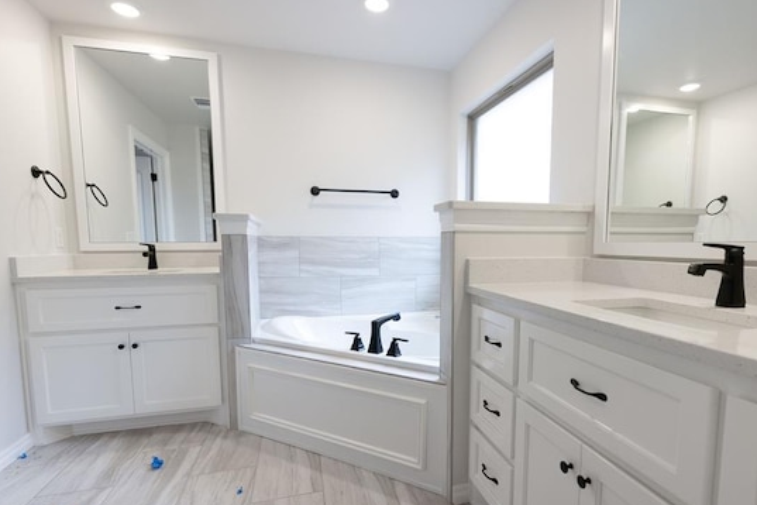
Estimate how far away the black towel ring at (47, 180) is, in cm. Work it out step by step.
Edges: (30, 166), (67, 198)
Real size ≈ 26.6 cm
Size in pixels = √((67 − 30)² + (198 − 166)²) = 49 px
Focal length ≈ 400 px
Distance = focal length × real size / size in pixels = 400 × 26.6 / 49 = 217.1 cm
